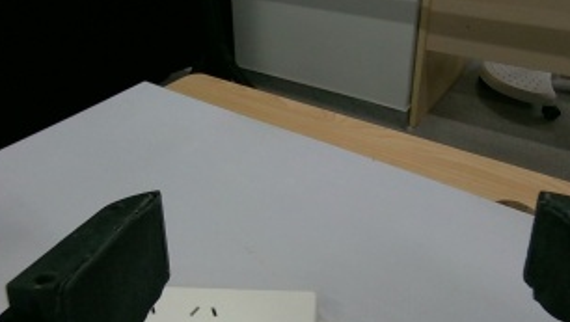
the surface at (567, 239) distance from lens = 0.078 m
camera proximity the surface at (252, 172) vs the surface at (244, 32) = the surface at (252, 172)
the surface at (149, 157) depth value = 0.480 m
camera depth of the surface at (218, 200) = 0.407 m
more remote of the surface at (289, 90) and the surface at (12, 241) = the surface at (289, 90)
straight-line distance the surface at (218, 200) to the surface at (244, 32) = 1.555 m
